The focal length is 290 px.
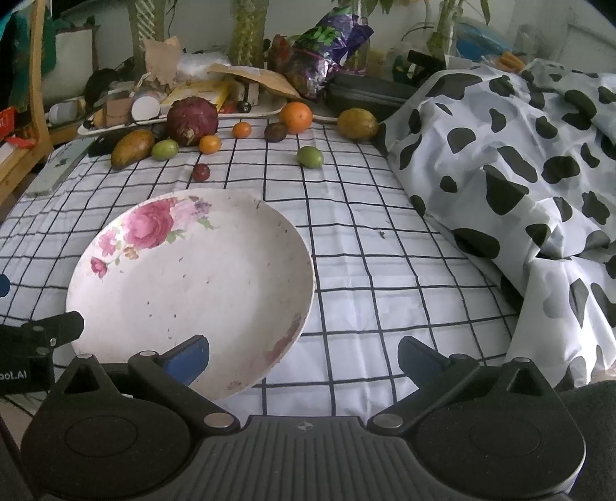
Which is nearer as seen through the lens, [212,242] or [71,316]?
[71,316]

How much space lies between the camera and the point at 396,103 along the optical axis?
0.404 metres

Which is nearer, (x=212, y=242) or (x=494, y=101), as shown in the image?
(x=212, y=242)

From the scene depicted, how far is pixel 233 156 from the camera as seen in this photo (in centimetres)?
36.4

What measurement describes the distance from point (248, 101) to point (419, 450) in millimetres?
565

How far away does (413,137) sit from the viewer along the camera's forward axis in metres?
0.362

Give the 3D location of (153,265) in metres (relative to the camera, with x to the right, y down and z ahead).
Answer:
(-0.134, -0.002, 0.231)

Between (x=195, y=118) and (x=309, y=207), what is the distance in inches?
8.21

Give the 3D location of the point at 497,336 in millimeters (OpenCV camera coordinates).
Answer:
(183, 65, 225)

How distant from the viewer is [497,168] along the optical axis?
282mm

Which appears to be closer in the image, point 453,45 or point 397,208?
point 397,208

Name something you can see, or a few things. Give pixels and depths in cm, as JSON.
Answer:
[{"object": "plate", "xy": [193, 289], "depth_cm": 22.2}]

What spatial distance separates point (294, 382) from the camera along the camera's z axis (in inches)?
7.44

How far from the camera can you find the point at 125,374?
73 mm

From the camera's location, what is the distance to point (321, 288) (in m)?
0.240

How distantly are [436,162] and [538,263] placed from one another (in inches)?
7.43

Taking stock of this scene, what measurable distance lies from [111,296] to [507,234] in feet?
1.217

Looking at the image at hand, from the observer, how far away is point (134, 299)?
20.8 centimetres
